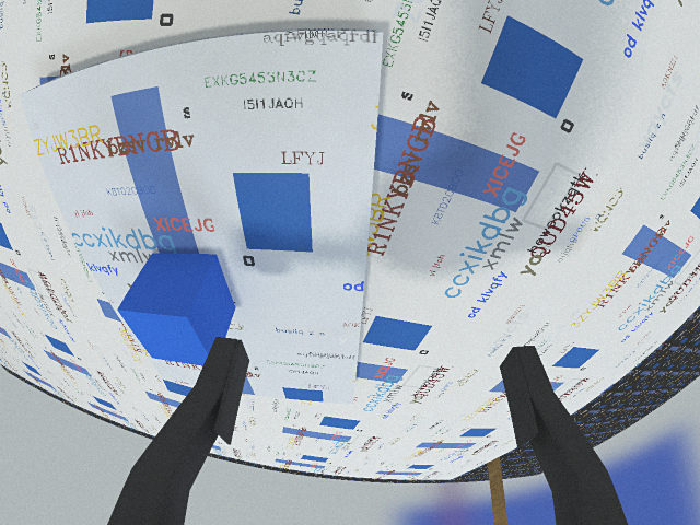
Distance between the point at (660, 315) and the book at (230, 186) please
Tell me briefly. -> Best guess: 12.3 inches.
When you look at this photo, can you tell me which of the two, the point at (453, 230) or the cube at (178, 306), is positioned farther away from the camera that took it? Tell me briefly. -> The point at (453, 230) is the more distant one.
Estimate the true distance between the cube at (178, 306) and the point at (336, 312). Tell me briefly. -> Roughly 2.9 inches.
Measure how far the point at (453, 230) and the point at (436, 374) are from each other. Tell me briefly. -> 5.2 inches or so.
The point at (336, 312) and the book at (230, 186): which is further from the camera? Tell me briefly. -> The more distant is the point at (336, 312).
What's the distance from my viewpoint to the point at (660, 315)? Tell me briefly. -> Looks like 7.4 inches.
Distance of the point at (58, 372) from the lens? Tell me briefly. -> Its depth is about 12.8 inches.
Which has the lower depth value, the point at (436, 374) or the point at (370, 475)? Tell me briefly. -> The closer one is the point at (436, 374).
